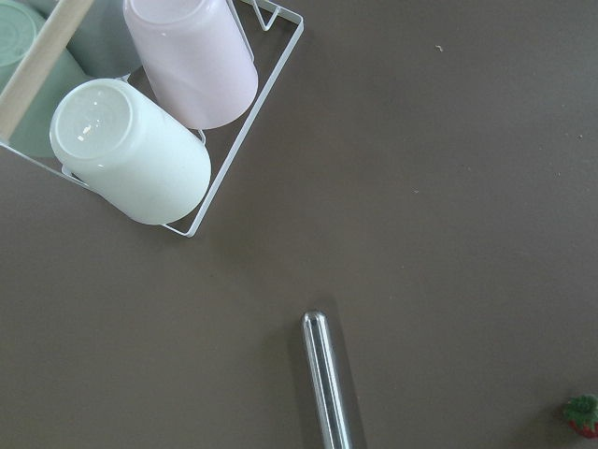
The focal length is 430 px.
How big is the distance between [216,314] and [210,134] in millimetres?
163

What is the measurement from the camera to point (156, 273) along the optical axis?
1.254 feet

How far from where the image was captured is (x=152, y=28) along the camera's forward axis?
9.40 inches

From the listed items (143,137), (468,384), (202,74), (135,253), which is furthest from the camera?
(135,253)

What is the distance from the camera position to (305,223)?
384 millimetres

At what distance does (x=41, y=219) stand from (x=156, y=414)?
0.663 ft

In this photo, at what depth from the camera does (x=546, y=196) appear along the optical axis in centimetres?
37.9

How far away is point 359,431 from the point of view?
14.07 inches

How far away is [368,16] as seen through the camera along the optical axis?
410 mm

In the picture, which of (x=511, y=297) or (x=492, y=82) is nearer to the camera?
(x=511, y=297)

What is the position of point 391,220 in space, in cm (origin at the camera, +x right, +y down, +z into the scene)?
(8.1, -0.6, 38.2)

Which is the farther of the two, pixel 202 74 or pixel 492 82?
pixel 492 82

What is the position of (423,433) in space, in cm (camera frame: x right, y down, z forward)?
(10.2, 16.9, 35.5)

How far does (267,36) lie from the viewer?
41.1 centimetres

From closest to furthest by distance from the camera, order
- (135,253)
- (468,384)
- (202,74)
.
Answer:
(202,74), (468,384), (135,253)

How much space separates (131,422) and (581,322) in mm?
387

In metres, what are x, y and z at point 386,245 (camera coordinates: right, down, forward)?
(0.076, 0.016, 0.378)

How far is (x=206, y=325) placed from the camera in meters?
0.374

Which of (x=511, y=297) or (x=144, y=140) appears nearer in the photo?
(x=144, y=140)

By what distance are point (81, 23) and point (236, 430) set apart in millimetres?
321

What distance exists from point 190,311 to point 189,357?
0.039 metres

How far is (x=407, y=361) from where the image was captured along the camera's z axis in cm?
36.4
